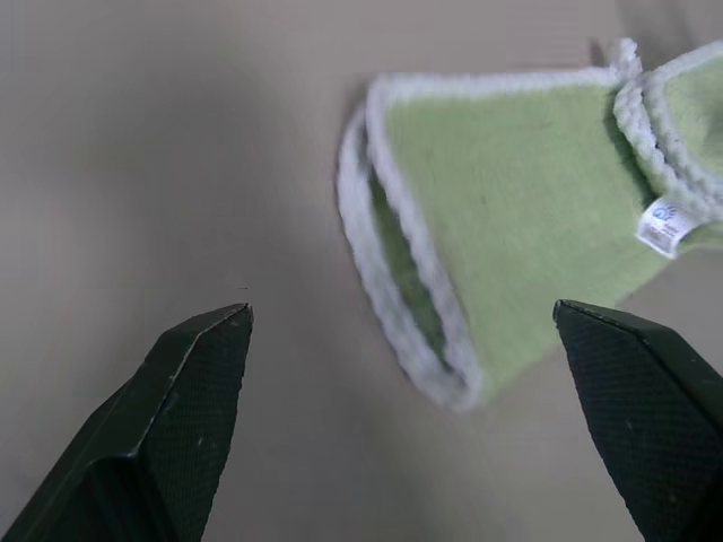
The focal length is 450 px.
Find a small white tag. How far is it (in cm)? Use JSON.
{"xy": [668, 224], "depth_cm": 22.6}
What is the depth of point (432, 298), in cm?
15.0
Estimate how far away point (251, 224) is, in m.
0.129
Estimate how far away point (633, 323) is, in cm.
7.8
